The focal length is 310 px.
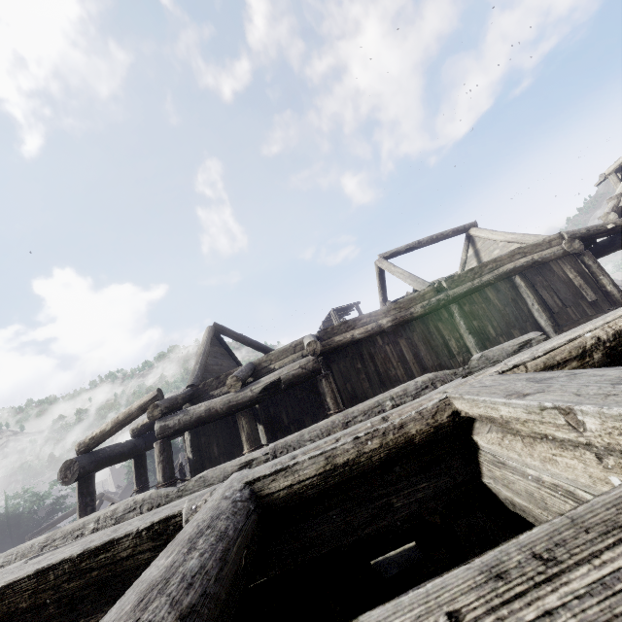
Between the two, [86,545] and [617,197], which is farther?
[617,197]

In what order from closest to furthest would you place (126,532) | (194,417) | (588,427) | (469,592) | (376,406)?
(469,592) < (588,427) < (126,532) < (376,406) < (194,417)

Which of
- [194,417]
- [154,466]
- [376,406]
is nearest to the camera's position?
[376,406]

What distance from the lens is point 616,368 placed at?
1.41m

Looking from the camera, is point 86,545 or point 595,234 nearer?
point 86,545

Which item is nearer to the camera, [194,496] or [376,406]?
[194,496]

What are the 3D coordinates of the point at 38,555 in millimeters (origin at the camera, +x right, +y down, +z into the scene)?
(-2666, 2390, 3041)

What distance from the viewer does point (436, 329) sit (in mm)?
10250

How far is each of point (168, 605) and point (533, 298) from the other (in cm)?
1196

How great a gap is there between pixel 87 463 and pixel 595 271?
16097 mm

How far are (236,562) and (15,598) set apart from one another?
2.07 meters

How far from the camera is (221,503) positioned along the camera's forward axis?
6.20 ft

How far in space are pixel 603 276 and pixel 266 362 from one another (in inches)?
446

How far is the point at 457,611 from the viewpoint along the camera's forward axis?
559 millimetres

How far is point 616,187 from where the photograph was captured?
56.4ft

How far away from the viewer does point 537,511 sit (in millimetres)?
1652

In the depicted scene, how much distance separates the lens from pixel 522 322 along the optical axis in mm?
10086

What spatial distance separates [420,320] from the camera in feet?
34.1

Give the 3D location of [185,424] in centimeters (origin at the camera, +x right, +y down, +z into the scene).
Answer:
(-320, 288, 791)

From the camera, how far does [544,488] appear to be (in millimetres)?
1603

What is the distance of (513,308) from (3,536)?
4495 cm

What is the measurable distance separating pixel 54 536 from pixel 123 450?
5862 millimetres

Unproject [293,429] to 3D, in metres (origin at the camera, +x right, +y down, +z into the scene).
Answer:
(-0.57, 3.72, 9.80)
